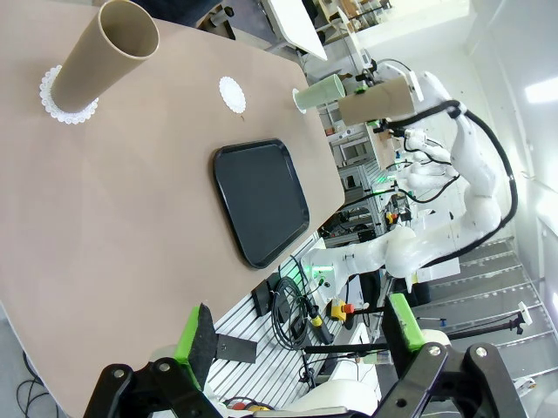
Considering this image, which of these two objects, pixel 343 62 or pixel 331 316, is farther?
pixel 343 62

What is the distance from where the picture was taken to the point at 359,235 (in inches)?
105.80

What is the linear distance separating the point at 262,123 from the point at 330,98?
0.33 metres

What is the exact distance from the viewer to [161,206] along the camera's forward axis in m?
0.48

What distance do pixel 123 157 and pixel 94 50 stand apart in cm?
19.5

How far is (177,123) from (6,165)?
322mm

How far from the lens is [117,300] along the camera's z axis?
37.4cm

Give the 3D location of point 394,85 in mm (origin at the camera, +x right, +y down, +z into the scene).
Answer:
(247, -267, 597)

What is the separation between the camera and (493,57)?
3.23m

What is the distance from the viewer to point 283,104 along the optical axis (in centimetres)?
95.7

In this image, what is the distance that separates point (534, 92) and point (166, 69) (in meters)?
4.00

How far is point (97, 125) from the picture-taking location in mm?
396

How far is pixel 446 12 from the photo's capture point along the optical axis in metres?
3.10

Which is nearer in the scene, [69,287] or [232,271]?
[69,287]

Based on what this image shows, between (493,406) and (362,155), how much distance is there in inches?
118.32

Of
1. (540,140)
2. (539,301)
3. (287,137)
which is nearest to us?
(287,137)

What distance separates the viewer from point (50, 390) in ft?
0.84

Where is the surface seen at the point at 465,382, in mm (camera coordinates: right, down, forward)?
(62, 57, 81)

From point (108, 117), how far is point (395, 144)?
3260 mm

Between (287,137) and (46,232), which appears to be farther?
(287,137)

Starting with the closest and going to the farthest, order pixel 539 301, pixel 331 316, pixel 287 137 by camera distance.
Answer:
pixel 287 137
pixel 331 316
pixel 539 301

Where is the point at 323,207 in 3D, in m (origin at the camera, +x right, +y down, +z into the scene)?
(0.153, -0.015, 1.030)

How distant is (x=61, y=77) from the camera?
303 mm
